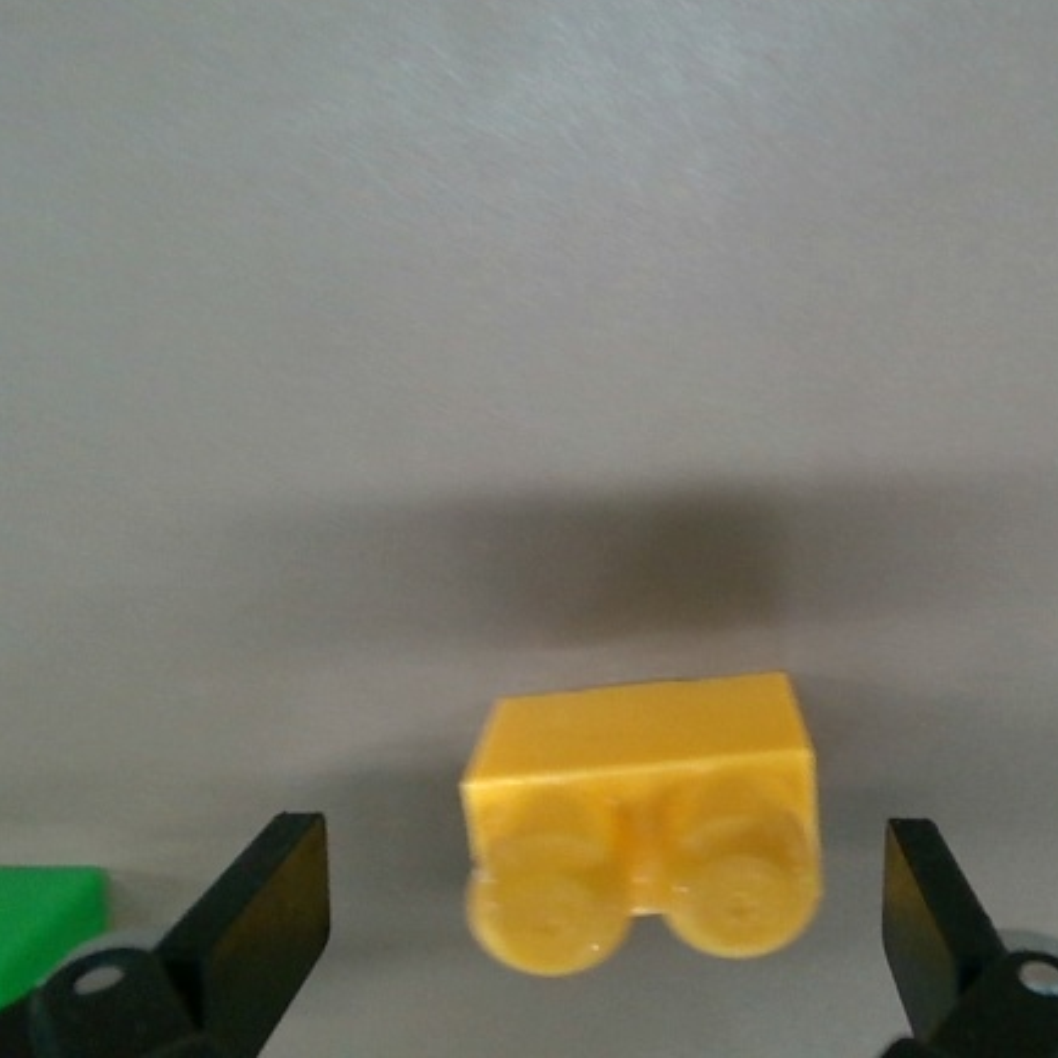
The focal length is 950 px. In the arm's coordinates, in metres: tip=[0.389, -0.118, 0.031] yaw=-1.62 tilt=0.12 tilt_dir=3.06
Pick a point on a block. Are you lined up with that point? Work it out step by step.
Block: pixel (643, 802)
Going straight down, the gripper lands at: (610, 840)
Offset right in the image ≈ 0.006 m
Offset up in the image ≈ 0.004 m
Image right, in the arm's axes = (cos(yaw), sin(yaw)) = (cos(-1.62), sin(-1.62)) = (-0.049, -0.999)
Image up, in the arm's axes = (-sin(yaw), cos(yaw)) = (0.999, -0.049)
Move = offset right × image right + offset up × image up = 0.006 × (-0.049, -0.999) + 0.004 × (0.999, -0.049) = (0.004, -0.006) m
Goal = tip + move = (0.389, -0.118) + (0.004, -0.006) = (0.393, -0.124) m
Distance to move = √(0.004² + (-0.006)²) = 0.007 m
Lined up (within 0.02 m)? 0.007 < 0.02, so yes
